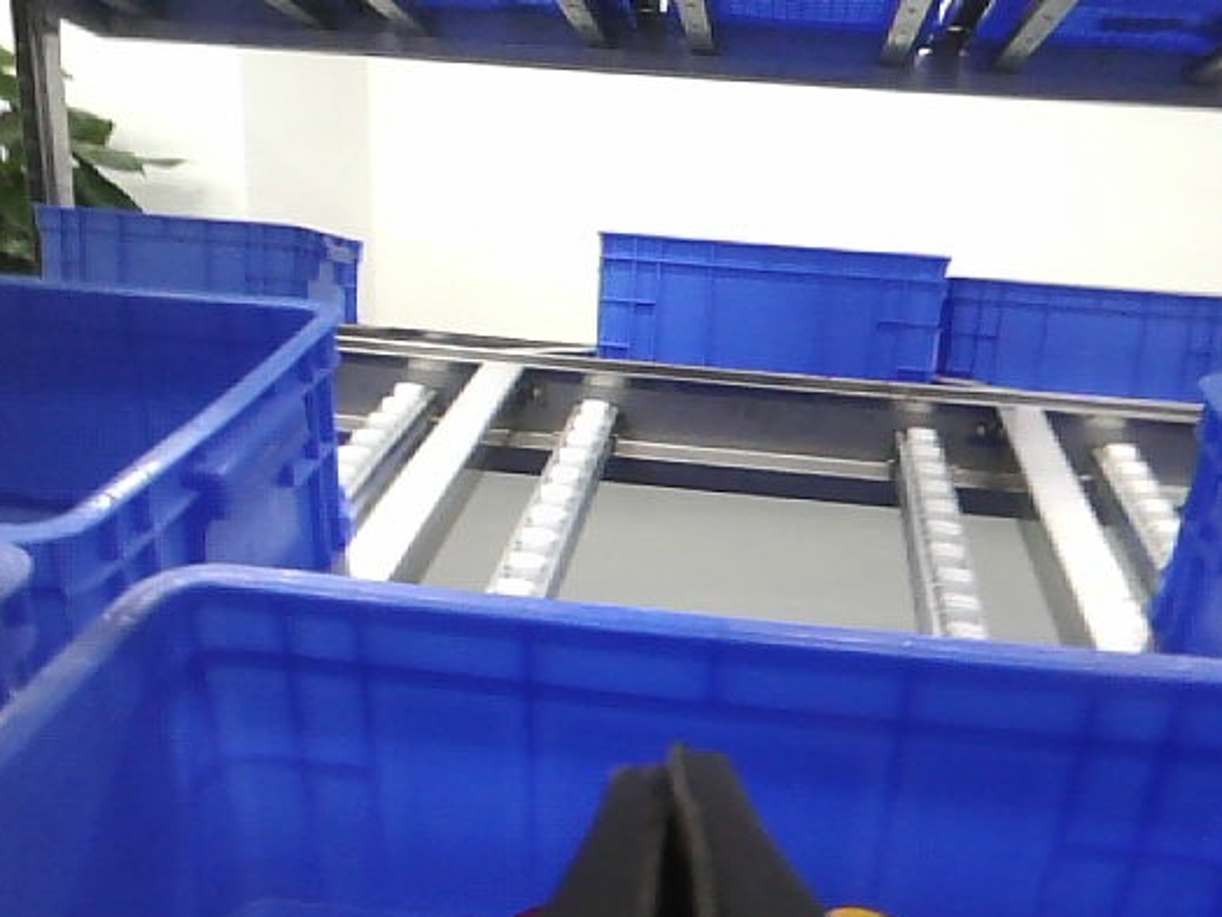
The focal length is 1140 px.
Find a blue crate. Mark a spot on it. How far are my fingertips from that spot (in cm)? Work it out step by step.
Where the fingertips would meet: pixel (670, 845), depth ≈ 11.7 cm
Blue crate: pixel (782, 309), depth ≈ 128.6 cm
Forward = object depth − fingertip depth = 128.6 − 11.7 = 116.9 cm
Right of the fingertips ≈ 13.2 cm
Down from the fingertips ≈ -28.6 cm
Straight-line distance = √(forward² + right² + down²) = √(116.9² + 13.2² + (-28.6)²) = 121.1 cm
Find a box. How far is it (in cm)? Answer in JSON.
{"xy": [129, 437], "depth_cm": 74.6}
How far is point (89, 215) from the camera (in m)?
1.700
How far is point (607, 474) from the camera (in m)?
1.024
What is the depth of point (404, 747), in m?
0.437
